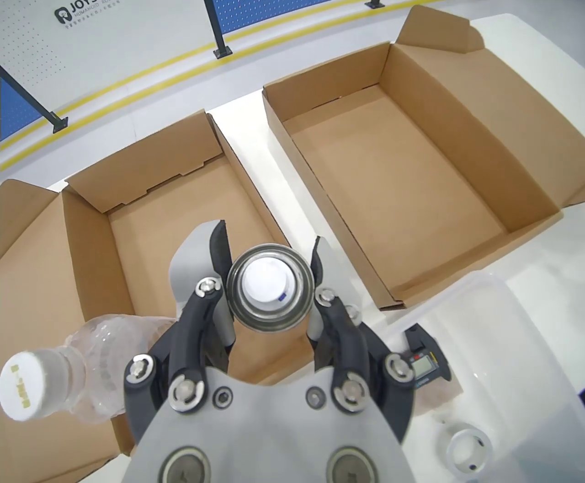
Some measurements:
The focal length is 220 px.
Depth to pixel x=423, y=245, please. Answer in cm. No need to be exact. Format: JSON
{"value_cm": 27}

Range to pixel x=148, y=131? Answer in cm. No need to be exact. Format: JSON
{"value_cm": 154}

Estimate the distance between the camera and pixel x=287, y=161. Answer in cm. No need to be exact. Format: JSON
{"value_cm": 33}

Looking at this photo, what's the depth of pixel x=428, y=158? Answer in cm. No need to be exact. Format: JSON
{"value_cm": 30}

Check the photo: how much farther is pixel x=107, y=103 than pixel x=397, y=384? Answer in cm. No need to be exact. Format: JSON
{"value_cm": 162}

Please determine how far apart pixel x=224, y=29 and pixel x=423, y=245 are. Answer in cm. No need to be exact. Format: JSON
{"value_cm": 230}

Along the viewing direction, how far away is pixel x=224, y=29? Answer in cm. No need to be exact. Format: JSON
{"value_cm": 166}

